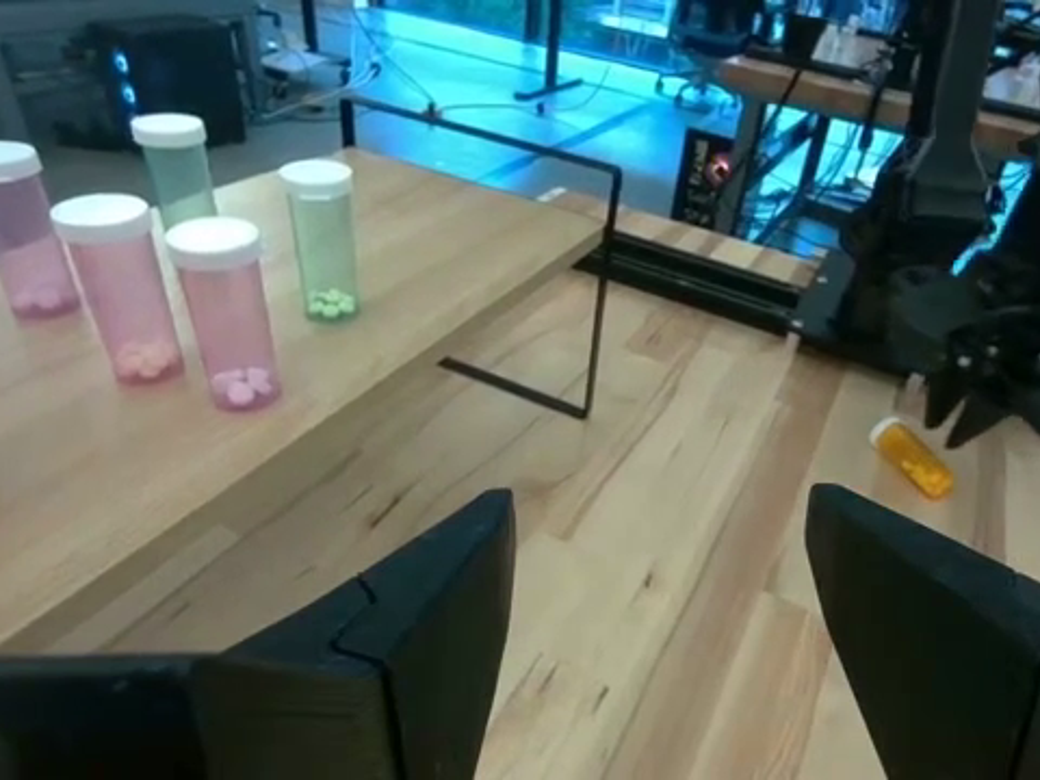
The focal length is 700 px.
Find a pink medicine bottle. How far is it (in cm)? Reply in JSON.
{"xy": [211, 241], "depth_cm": 21.4}
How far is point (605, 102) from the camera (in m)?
4.08
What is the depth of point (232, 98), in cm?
307.1
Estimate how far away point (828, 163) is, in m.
2.68
